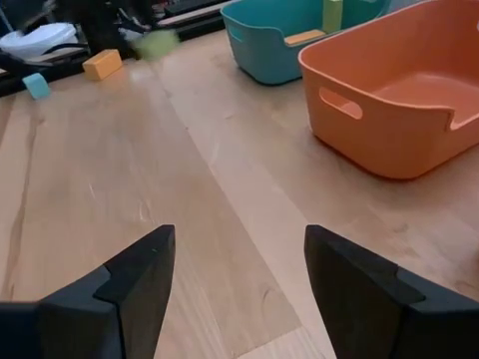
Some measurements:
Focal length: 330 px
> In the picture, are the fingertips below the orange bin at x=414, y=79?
Yes.
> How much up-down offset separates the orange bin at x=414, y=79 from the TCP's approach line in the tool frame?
It's 1.4 in up.
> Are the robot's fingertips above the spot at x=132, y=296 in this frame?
Yes.
